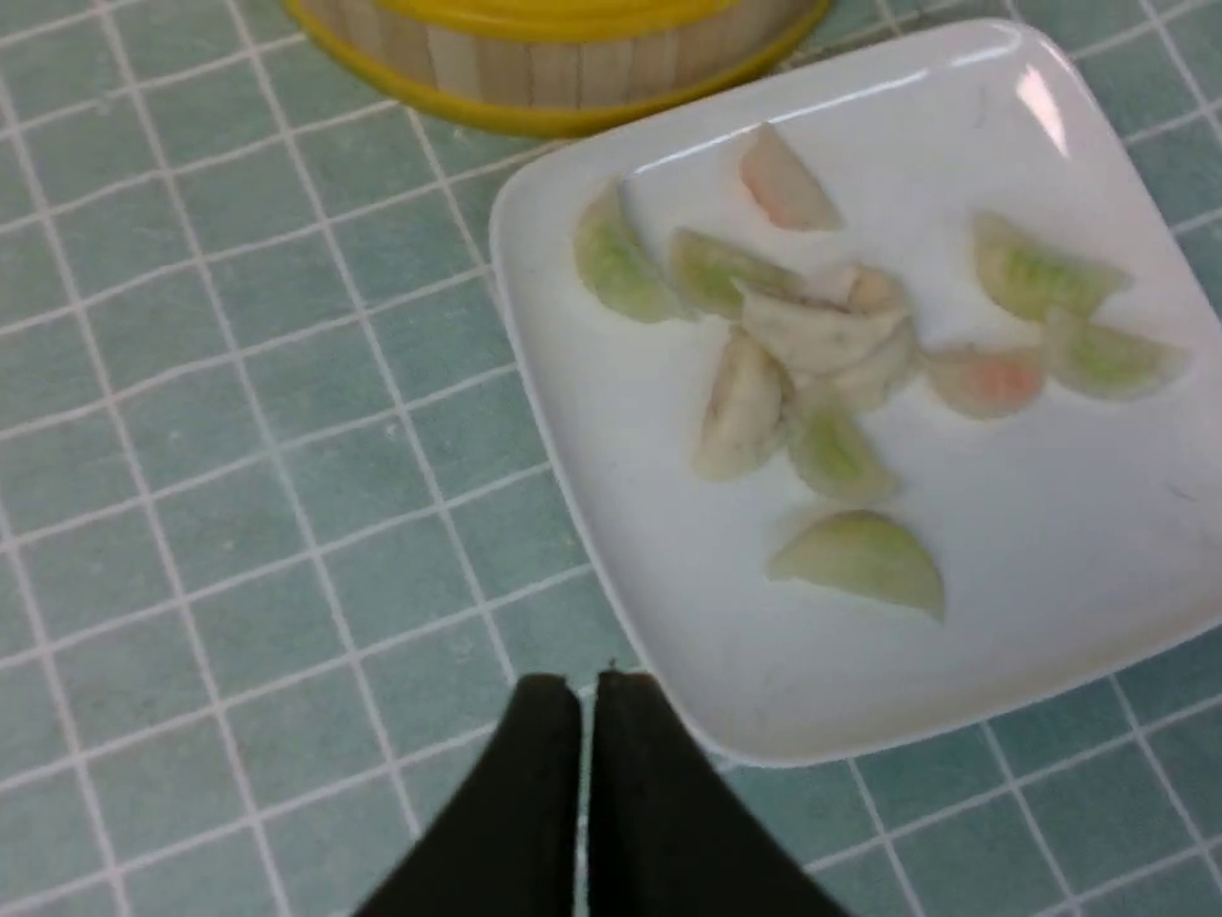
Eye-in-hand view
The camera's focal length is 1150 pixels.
[request] More than 0.1 meters wide: is that true of the plate? (yes/no)
[reply] yes
[request] How far does the camera sit from the plate?
[reply] Maybe 0.402 meters.
